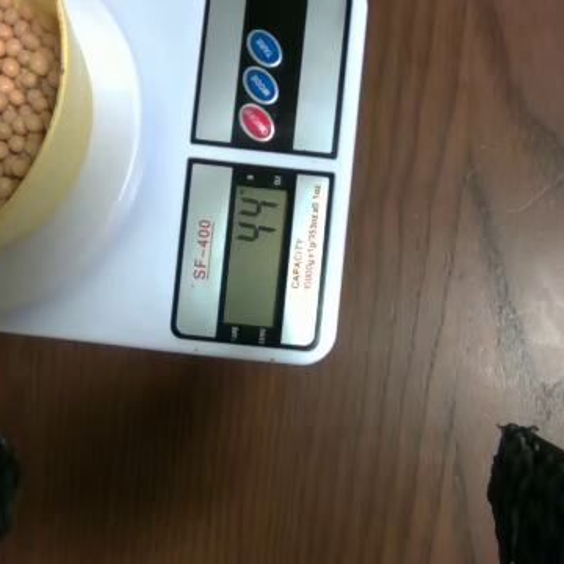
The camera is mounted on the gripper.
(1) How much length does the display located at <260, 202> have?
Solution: Around 52 millimetres.
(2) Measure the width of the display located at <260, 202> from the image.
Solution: Around 19 millimetres.
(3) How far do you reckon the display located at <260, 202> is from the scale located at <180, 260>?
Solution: Around 38 millimetres.
